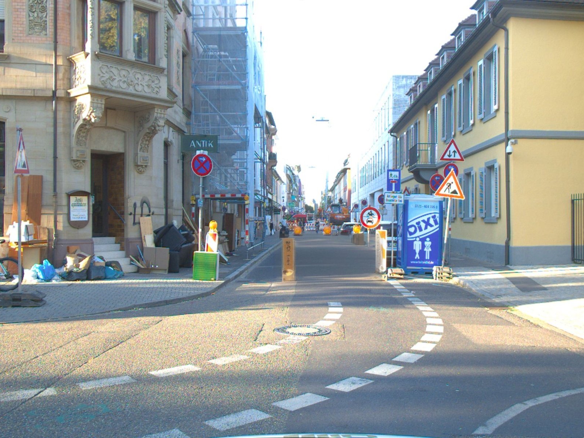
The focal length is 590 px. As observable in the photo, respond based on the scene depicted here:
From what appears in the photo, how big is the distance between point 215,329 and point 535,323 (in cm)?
509

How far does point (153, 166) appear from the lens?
1750 centimetres

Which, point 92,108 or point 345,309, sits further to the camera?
point 92,108

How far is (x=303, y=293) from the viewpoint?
12.6 meters

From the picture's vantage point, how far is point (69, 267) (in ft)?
47.9

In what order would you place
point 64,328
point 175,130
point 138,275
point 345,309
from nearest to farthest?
1. point 64,328
2. point 345,309
3. point 138,275
4. point 175,130

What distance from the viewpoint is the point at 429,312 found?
33.3 feet

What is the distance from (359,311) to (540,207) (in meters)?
11.4

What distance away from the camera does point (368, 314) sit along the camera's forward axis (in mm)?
9765

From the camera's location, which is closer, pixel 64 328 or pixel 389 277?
pixel 64 328

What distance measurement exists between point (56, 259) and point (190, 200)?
8703mm

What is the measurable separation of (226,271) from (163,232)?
86.4 inches

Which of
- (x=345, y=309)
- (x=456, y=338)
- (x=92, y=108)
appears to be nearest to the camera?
(x=456, y=338)

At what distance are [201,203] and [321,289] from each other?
13.5 metres

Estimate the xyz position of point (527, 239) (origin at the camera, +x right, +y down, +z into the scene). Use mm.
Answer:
(7515, 632, 18742)

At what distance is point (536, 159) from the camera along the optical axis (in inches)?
739

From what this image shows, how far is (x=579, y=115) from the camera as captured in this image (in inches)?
747

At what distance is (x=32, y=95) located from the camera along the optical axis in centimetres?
1519

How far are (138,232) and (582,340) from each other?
12.4m

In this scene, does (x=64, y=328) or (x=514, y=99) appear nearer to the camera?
(x=64, y=328)

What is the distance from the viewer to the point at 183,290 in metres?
12.9

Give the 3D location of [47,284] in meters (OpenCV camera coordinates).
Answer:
(-5.67, 1.44, 13.74)

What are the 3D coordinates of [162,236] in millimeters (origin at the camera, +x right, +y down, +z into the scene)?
(-3780, 495, 17304)
